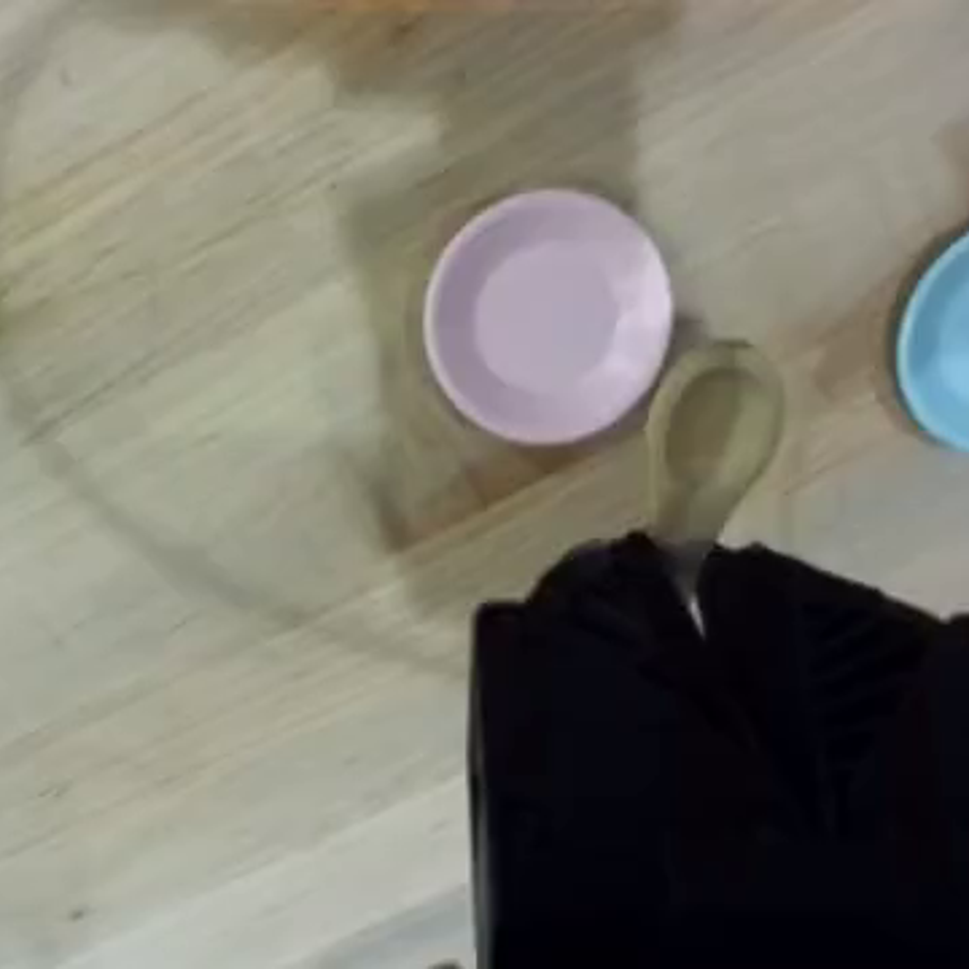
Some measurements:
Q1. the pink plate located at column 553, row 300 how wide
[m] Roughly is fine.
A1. 0.08

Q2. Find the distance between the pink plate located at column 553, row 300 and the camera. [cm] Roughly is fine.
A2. 31

